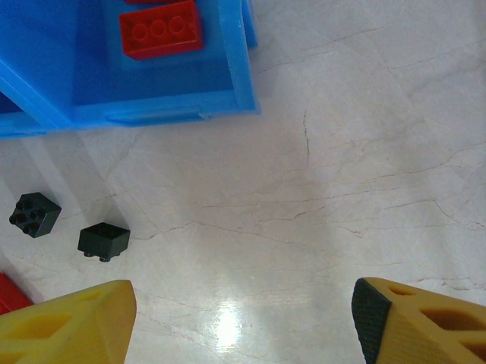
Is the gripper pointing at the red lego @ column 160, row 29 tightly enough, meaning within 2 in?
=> No.
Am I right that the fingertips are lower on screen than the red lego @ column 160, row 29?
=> Yes.
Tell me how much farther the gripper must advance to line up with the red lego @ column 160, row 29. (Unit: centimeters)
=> 20.2 cm.
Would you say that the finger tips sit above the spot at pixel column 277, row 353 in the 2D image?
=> Yes.
